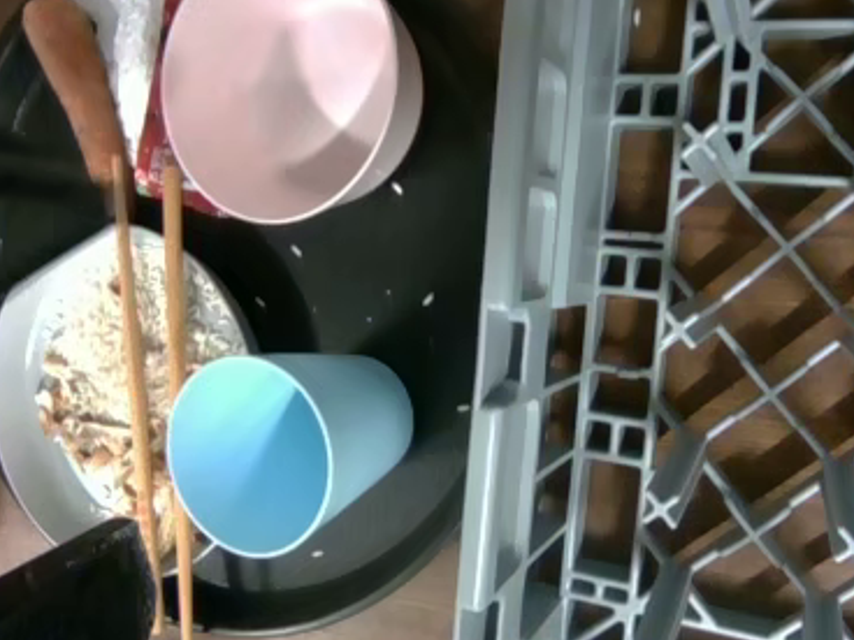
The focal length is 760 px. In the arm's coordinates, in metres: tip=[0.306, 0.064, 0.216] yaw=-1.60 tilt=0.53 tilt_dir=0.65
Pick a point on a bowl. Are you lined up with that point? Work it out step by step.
Bowl: pixel (288, 84)
Spot straight below the gripper: (695, 363)
Error right in the picture ≈ -0.197 m
Error up in the picture ≈ 0.127 m
Picture right, in the arm's axes = (cos(yaw), sin(yaw)) = (cos(-1.60), sin(-1.60)) = (-0.029, -1.000)
Picture up, in the arm's axes = (-sin(yaw), cos(yaw)) = (1.000, -0.029)
Move = error right · picture right + error up · picture up = -0.197 · (-0.029, -1.000) + 0.127 · (1.000, -0.029) = (0.133, 0.193) m
Goal = tip + move = (0.306, 0.064) + (0.133, 0.193) = (0.439, 0.257) m
Length of the move = √(0.133² + 0.193²) = 0.234 m
Lined up (within 0.02 m)? 0.234 ≥ 0.02, so no
